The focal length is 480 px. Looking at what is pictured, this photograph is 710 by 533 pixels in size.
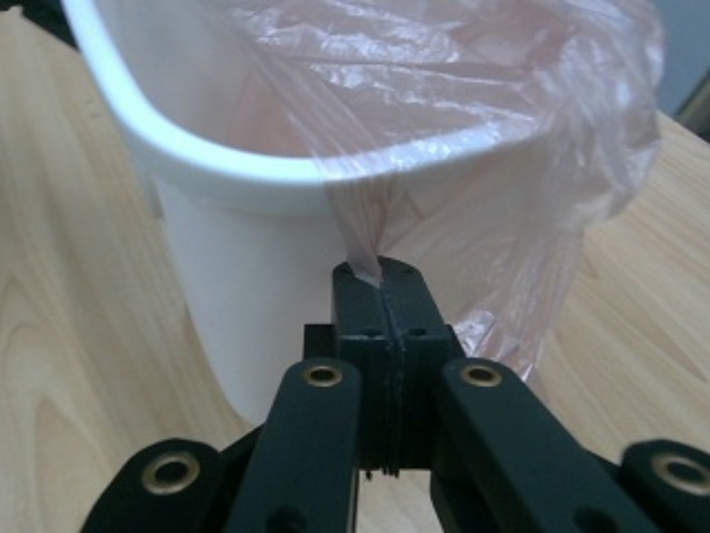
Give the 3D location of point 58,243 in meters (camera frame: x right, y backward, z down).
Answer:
(-0.157, -0.246, -0.012)

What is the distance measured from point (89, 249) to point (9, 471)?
0.364ft

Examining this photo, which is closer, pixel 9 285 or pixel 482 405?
pixel 482 405

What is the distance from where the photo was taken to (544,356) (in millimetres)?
246

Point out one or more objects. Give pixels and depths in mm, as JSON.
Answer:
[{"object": "bag", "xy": [364, 252], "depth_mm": 102}]

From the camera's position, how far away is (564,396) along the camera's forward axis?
0.769 ft

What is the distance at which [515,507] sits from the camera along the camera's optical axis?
1.98 inches

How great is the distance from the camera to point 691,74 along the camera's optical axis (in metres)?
1.284

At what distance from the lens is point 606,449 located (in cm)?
22.1

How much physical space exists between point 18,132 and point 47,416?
19.5 centimetres

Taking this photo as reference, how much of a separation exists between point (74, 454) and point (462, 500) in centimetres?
18.0

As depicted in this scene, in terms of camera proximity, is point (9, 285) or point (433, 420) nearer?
point (433, 420)

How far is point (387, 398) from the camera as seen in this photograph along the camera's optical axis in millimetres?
79

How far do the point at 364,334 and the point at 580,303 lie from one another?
0.225 meters

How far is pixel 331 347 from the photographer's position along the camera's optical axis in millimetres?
87

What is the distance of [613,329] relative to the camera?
26.3 centimetres

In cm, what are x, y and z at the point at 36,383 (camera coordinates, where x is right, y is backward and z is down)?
(-13.8, -20.1, 5.1)

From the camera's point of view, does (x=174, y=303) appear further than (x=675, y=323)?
No
